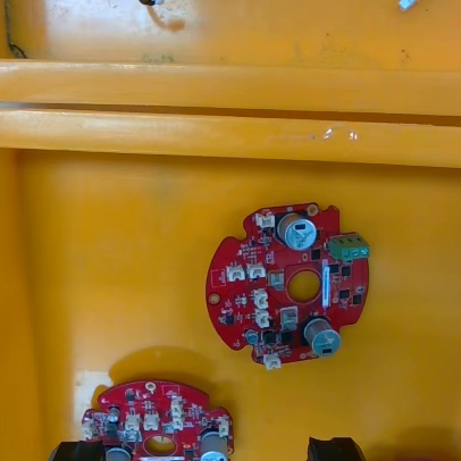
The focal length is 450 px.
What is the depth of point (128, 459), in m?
0.282
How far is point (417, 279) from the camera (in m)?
0.250
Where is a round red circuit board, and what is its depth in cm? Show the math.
Location: (237, 285)
Opposite edges: (222, 339), (341, 234)
Span in pixels = √((341 − 222)² + (339 − 234)²) = 159 px
Actual span ≈ 8.6 cm
Depth = focal length × actual span / span in pixels = 450 × 8.6 / 159 = 24.3 cm
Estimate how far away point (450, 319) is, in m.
0.257
